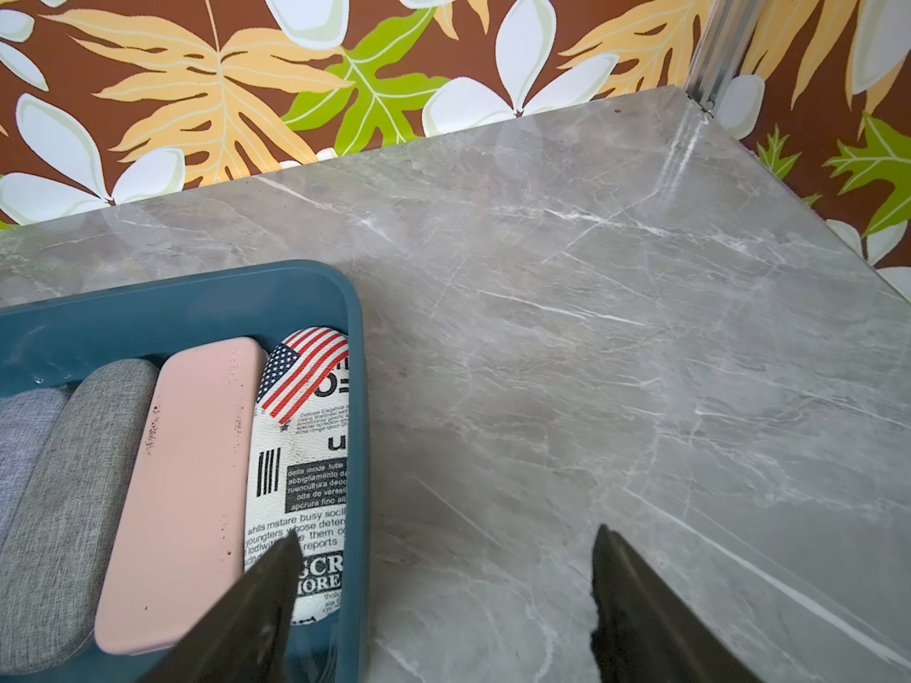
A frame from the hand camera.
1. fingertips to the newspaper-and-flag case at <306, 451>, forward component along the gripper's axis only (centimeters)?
Around 10.5 centimeters to go.
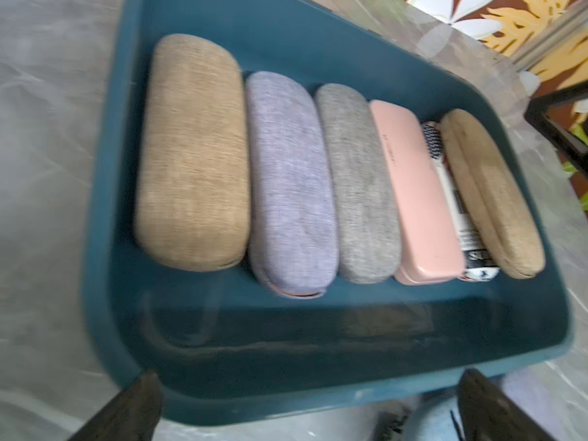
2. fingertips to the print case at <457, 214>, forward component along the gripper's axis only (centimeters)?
Around 20.5 centimeters to go.
